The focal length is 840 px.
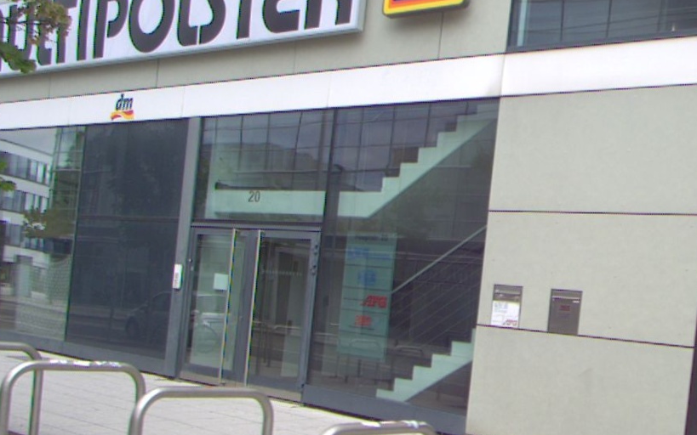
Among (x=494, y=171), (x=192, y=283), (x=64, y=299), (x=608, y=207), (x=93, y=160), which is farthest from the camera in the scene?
(x=64, y=299)

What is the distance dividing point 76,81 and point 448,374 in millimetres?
8783

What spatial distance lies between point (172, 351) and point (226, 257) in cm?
160

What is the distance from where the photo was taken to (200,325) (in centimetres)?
1322

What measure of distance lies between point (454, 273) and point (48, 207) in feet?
31.8

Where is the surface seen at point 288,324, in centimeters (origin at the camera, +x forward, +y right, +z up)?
(1445, -96, -173)

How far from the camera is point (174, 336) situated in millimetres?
12914

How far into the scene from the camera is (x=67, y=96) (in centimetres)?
1579

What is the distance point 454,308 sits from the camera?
17.9 m

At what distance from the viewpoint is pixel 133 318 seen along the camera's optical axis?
13818 mm

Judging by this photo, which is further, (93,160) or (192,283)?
(93,160)

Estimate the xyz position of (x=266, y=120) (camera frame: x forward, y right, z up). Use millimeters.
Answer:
(14179, -1186, 1413)

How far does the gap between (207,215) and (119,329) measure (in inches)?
93.1

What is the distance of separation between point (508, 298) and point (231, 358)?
590cm

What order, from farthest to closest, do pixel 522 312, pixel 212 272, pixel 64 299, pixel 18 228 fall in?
1. pixel 18 228
2. pixel 64 299
3. pixel 212 272
4. pixel 522 312

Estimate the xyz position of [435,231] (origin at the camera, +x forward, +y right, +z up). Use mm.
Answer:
(12063, 1231, -181)

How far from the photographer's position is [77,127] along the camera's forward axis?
15.4m

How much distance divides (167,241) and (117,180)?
162 cm

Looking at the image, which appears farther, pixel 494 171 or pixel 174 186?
pixel 174 186

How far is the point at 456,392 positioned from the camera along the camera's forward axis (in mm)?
10684

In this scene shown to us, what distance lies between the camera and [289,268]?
573 inches

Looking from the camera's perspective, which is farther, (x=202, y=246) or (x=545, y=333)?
(x=202, y=246)

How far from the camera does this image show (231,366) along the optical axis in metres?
13.6
